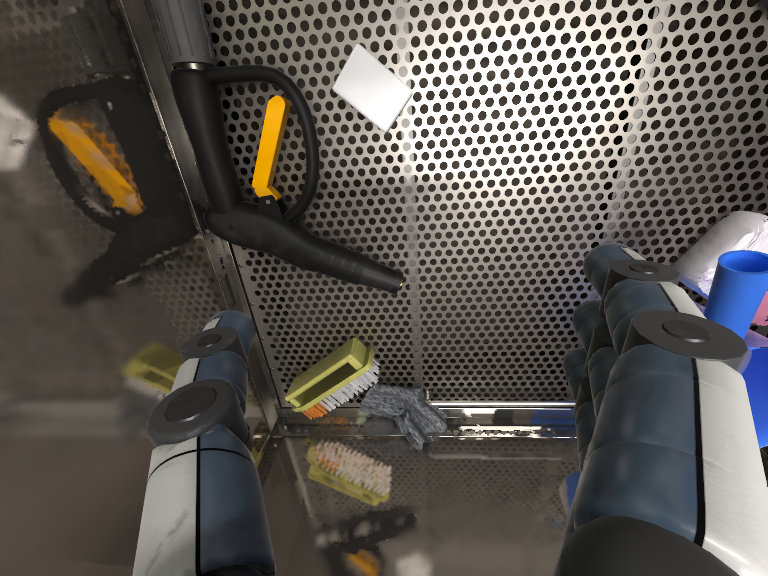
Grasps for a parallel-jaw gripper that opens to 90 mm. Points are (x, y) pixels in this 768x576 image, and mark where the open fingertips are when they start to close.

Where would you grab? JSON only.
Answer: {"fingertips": [[355, 122], [394, 57]]}

